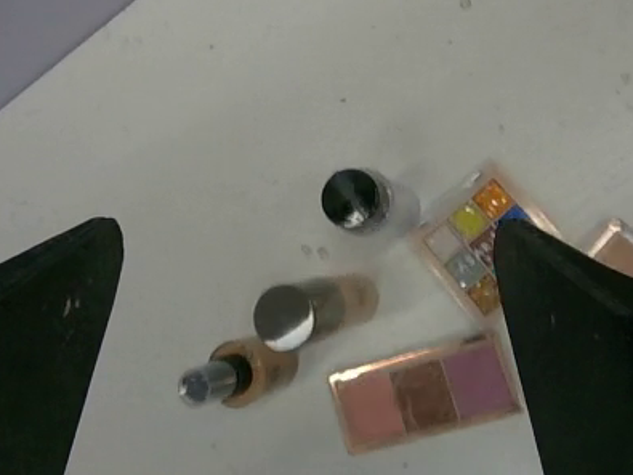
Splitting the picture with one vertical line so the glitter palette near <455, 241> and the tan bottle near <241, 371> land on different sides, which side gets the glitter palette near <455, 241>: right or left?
Right.
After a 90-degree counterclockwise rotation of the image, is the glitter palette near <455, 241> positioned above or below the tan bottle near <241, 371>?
Above.
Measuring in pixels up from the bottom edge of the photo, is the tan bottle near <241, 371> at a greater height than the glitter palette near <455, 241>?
No.
